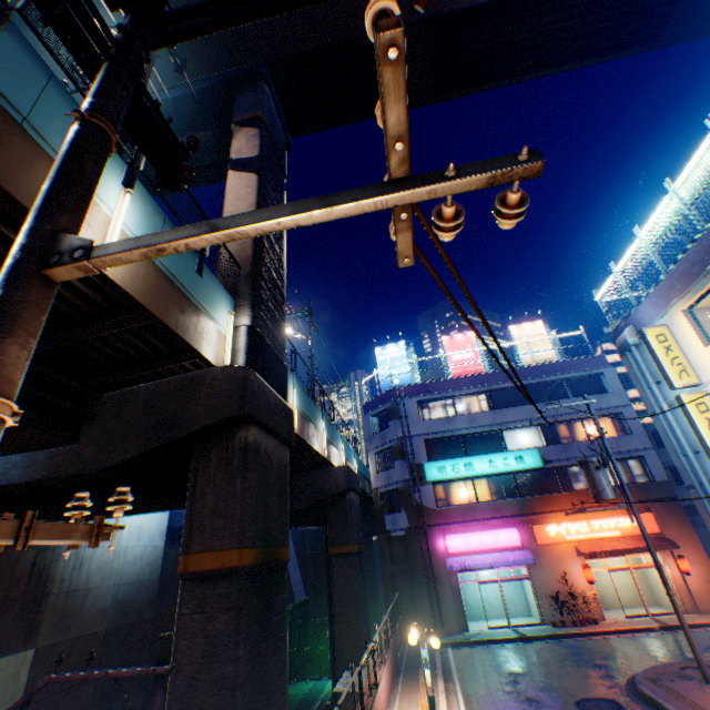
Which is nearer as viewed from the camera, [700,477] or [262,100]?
[700,477]

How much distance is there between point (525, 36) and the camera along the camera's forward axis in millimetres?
17312

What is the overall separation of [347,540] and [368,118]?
2348cm

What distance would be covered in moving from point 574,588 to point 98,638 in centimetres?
2408

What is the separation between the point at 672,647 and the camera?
15367 mm

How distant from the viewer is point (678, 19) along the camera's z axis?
17156mm

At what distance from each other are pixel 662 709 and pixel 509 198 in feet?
53.9

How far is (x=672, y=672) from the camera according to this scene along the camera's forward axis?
1234 centimetres

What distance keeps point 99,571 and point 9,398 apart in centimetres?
1835

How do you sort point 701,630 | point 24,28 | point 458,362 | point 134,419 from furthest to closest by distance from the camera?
point 458,362, point 701,630, point 24,28, point 134,419

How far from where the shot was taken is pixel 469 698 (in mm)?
12648

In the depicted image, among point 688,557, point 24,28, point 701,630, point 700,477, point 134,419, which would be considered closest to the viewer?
point 134,419

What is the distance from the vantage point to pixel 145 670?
5441 mm

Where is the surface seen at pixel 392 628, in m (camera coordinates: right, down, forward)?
(1.94, 14.27, 18.53)

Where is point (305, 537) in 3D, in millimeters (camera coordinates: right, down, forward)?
(-6918, 25575, 49750)

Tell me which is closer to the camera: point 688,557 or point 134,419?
point 134,419

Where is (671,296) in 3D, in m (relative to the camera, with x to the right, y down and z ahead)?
(11.88, -2.19, 13.32)

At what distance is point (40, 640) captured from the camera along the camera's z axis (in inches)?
475

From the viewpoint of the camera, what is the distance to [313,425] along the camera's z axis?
1780cm

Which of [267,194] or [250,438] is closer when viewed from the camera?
[250,438]

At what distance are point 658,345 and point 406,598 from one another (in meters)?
20.3

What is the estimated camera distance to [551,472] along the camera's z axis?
2406 centimetres

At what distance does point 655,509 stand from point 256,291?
26.3 meters
